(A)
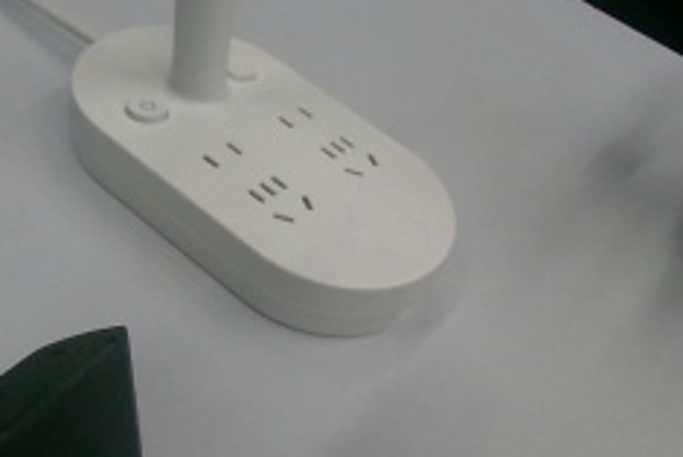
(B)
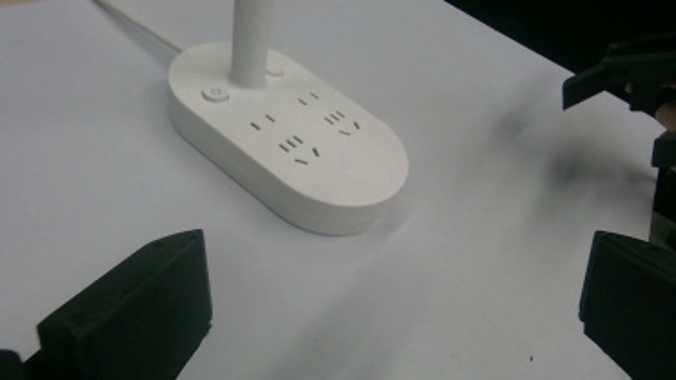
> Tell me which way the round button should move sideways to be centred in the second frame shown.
right
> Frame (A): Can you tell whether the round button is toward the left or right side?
left
